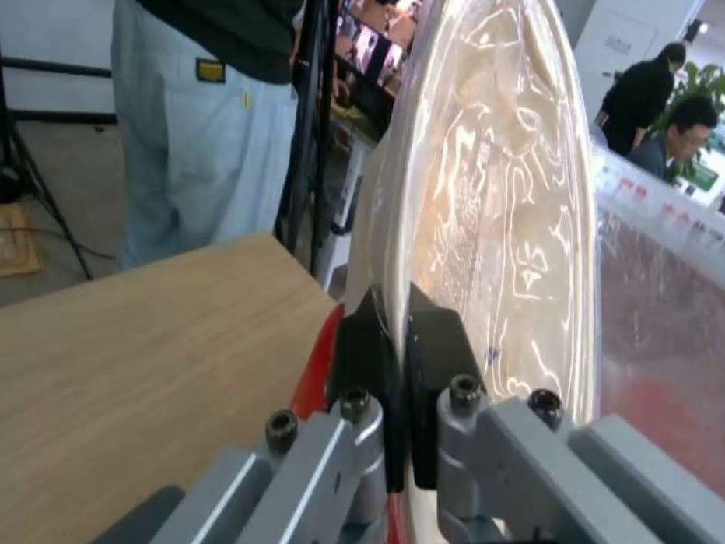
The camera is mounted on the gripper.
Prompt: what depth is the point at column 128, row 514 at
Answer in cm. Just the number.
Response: 29.8

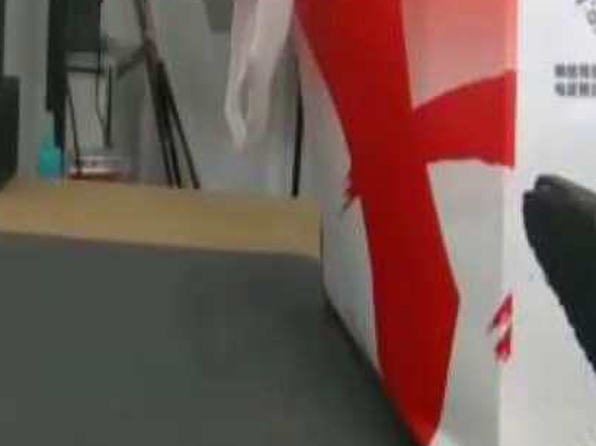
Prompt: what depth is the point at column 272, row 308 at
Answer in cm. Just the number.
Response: 56.4

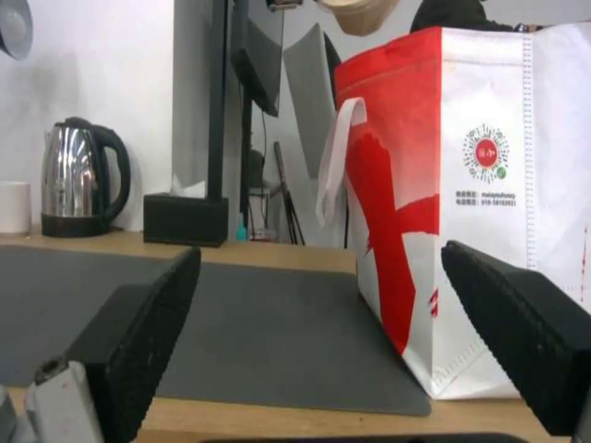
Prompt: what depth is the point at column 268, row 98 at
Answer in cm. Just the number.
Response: 124.0

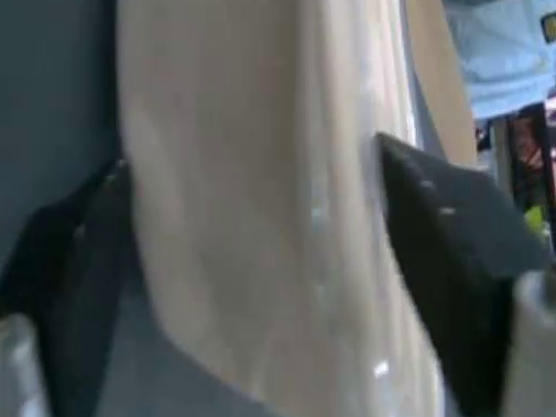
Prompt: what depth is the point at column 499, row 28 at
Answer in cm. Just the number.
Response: 109.2

